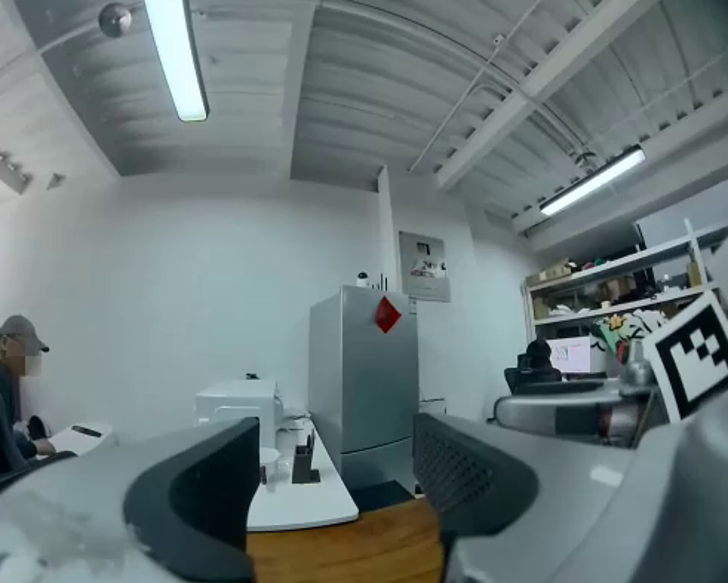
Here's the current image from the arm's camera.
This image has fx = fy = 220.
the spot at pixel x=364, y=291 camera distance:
1.15 m.
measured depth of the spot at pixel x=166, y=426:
1.04 m.
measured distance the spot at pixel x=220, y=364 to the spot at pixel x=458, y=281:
1.98 m.
